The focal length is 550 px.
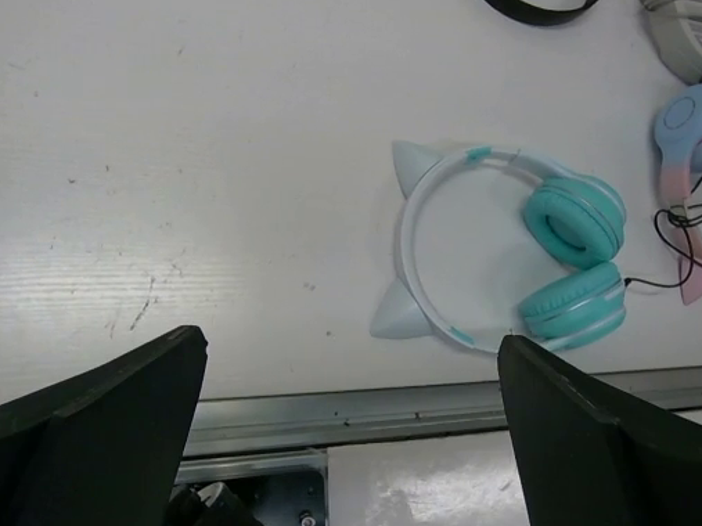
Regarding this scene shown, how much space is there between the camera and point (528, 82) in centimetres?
52.3

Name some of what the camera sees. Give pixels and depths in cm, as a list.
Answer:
- headphones (575, 220): 43.4 cm

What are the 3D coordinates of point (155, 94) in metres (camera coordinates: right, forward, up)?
(-0.149, 0.426, 0.129)

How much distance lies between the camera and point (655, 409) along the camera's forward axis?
8.4 centimetres

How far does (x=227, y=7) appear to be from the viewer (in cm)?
45.2

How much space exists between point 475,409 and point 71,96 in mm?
401

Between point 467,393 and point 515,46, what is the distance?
1.098 ft

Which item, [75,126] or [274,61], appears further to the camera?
[274,61]

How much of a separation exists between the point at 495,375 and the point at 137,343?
29.1 centimetres

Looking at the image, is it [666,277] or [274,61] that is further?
[666,277]

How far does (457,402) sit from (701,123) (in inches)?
13.54

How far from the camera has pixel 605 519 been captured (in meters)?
0.078

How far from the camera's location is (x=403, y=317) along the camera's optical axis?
452 millimetres

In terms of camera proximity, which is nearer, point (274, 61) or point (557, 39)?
point (274, 61)

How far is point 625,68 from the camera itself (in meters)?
0.560

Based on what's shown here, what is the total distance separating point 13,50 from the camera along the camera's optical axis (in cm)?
40.2

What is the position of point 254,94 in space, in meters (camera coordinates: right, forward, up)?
(-0.078, 0.447, 0.136)

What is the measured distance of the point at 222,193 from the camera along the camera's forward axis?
0.428 metres
